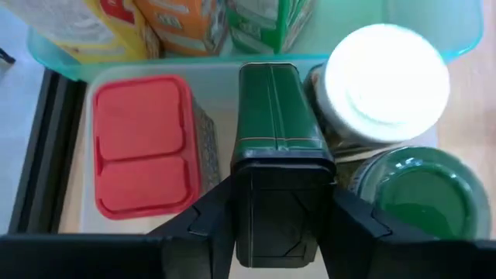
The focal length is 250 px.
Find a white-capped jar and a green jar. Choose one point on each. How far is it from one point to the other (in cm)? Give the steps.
White-capped jar: pixel (381, 80), depth ≈ 8.9 cm
Green jar: pixel (414, 180), depth ≈ 8.4 cm
Gap in the image plane ≈ 3.6 cm
Depth gap = 8.9 − 8.4 = 0.5 cm
Total distance = √(gap in the image plane² + depth gap²) = √(3.6² + 0.5²) = 3.6 cm
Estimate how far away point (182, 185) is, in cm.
11.0
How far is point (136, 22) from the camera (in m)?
0.143
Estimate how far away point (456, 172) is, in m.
0.084
